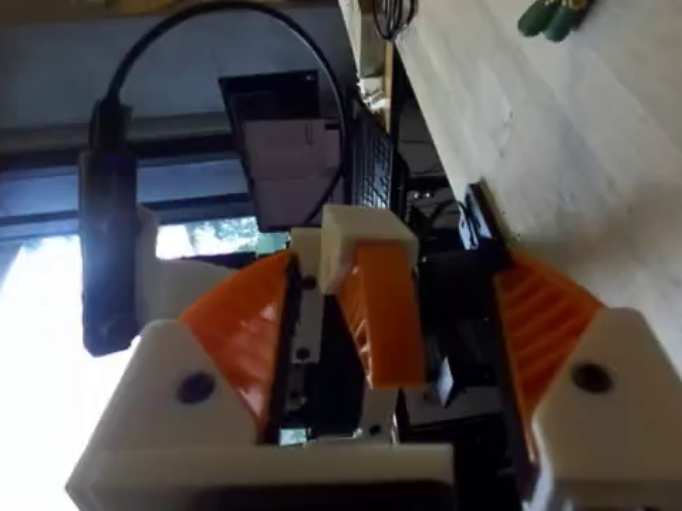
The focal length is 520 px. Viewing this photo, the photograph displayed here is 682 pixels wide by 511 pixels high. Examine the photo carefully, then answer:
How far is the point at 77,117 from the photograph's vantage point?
141.20 inches

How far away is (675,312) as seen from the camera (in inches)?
9.76

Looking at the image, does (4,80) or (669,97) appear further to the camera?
(4,80)

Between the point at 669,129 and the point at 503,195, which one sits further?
the point at 503,195

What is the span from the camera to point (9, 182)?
3.701m

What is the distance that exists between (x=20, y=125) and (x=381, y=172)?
3452 mm

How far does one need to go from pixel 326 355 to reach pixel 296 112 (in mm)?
1836

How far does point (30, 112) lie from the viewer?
138.94 inches

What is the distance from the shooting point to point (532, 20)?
0.308 m

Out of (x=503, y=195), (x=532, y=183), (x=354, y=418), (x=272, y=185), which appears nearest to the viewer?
(x=354, y=418)

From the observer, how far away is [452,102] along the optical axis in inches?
22.96

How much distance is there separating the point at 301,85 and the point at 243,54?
1.555 metres

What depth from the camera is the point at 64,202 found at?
3655 millimetres

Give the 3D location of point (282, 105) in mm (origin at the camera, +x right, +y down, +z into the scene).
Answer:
(-226, -583, 2034)

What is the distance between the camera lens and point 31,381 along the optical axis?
2948 millimetres

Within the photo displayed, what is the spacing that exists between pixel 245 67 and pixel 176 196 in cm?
97.4

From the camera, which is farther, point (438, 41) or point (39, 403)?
point (39, 403)

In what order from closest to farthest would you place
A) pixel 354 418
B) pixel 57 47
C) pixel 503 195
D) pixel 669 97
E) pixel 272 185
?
1. pixel 669 97
2. pixel 354 418
3. pixel 503 195
4. pixel 272 185
5. pixel 57 47

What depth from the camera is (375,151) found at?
100.8 centimetres

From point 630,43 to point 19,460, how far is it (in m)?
3.226

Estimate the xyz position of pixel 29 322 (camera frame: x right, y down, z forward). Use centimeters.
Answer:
(-178.3, 38.7, 312.8)

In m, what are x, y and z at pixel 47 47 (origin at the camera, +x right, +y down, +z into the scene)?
(-1.798, -1.284, 3.318)

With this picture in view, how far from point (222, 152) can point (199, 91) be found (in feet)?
1.375
